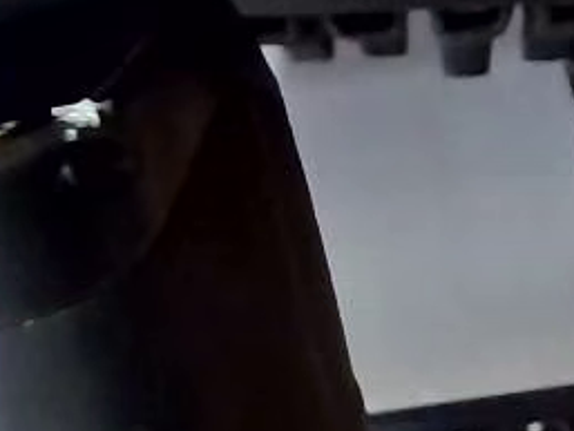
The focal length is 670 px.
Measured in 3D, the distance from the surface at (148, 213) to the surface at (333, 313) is 3.7 centimetres.
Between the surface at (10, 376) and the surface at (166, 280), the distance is 1.3 centimetres.
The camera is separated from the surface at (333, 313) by 8.6 centimetres.
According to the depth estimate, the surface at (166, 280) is 5.8 centimetres from the camera.
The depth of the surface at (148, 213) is 5.6 centimetres.
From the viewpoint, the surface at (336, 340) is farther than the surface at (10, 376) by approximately 2.9 centimetres.
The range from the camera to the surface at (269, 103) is 7.5 centimetres.
